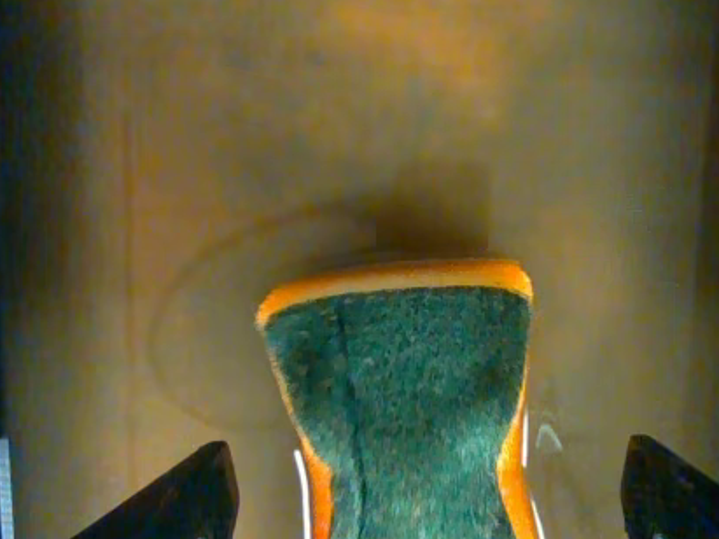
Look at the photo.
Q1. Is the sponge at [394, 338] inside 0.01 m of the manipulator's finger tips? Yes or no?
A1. no

